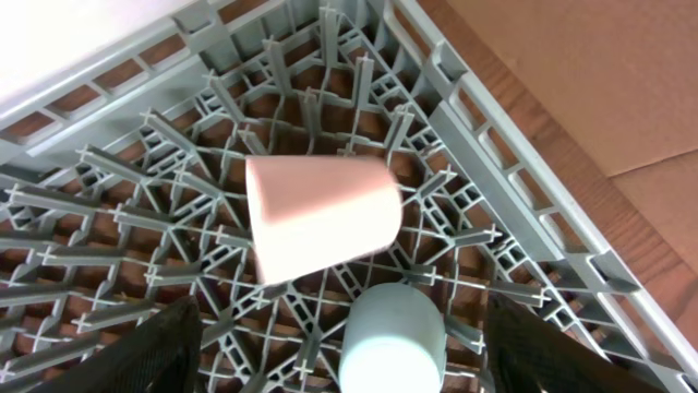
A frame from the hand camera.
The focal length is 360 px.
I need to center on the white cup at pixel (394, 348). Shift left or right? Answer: right
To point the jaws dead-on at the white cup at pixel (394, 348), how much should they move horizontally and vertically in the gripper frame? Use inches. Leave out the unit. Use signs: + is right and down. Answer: [1.0, 3.4]
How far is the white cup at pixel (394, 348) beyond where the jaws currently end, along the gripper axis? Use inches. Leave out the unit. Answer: 2.8
